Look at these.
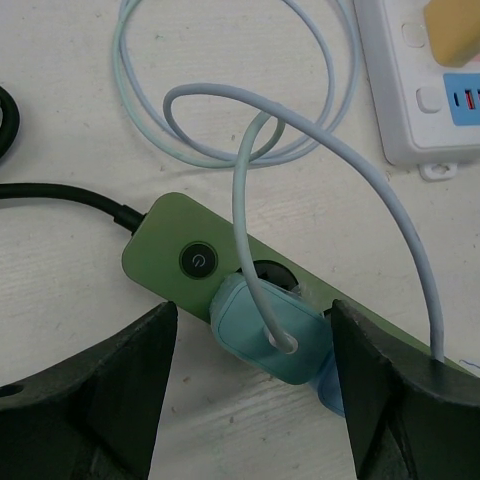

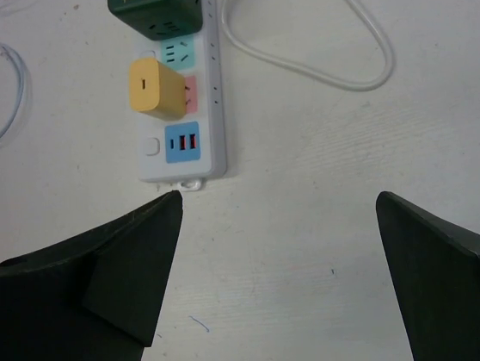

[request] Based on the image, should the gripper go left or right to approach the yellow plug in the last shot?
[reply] Left.
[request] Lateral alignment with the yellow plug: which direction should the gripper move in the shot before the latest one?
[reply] Right.
